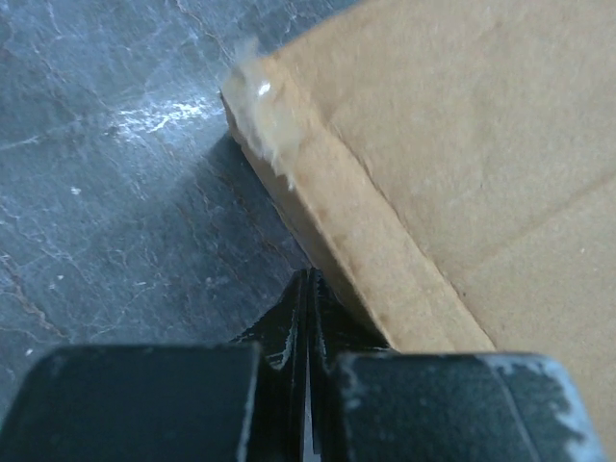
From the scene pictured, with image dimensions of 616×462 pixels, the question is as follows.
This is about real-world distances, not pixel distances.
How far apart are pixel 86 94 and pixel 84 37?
0.02 meters

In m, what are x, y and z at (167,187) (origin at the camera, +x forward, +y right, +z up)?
(0.162, -0.063, 0.019)

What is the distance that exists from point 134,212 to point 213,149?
0.04 meters

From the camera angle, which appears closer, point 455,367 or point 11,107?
point 455,367

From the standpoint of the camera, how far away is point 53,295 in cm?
14.4

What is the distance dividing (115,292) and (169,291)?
0.069ft

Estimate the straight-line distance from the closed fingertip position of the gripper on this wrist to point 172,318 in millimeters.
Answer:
64

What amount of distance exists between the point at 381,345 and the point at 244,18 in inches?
6.44

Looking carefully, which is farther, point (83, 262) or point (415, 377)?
point (83, 262)

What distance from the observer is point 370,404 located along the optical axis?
0.102ft

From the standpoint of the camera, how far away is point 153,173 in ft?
0.52

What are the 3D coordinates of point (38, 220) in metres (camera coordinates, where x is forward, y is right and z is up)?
(0.141, -0.104, 0.004)

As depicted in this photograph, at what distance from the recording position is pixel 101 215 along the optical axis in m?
0.15

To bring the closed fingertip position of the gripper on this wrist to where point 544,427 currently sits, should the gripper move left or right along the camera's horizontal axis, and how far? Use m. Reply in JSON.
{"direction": "right", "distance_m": 0.020}

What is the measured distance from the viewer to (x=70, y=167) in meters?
0.15

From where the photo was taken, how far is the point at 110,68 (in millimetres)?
151

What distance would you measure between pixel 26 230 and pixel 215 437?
14.9 centimetres

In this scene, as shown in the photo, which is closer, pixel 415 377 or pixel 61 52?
pixel 415 377

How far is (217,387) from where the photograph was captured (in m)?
0.03

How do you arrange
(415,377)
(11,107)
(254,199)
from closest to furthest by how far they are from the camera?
(415,377) → (11,107) → (254,199)

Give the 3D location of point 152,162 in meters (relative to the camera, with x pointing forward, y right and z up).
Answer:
(0.159, -0.068, 0.030)

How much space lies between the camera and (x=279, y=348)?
0.254 feet

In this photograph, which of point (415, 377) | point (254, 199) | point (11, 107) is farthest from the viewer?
point (254, 199)

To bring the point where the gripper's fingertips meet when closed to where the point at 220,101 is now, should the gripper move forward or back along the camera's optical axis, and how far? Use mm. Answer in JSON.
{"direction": "forward", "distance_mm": 22}

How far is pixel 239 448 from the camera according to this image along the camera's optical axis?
32mm

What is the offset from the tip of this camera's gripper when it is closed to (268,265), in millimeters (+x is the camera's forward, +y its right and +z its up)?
(34, -20, 3)

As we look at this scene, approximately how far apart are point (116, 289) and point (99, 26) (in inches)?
4.17
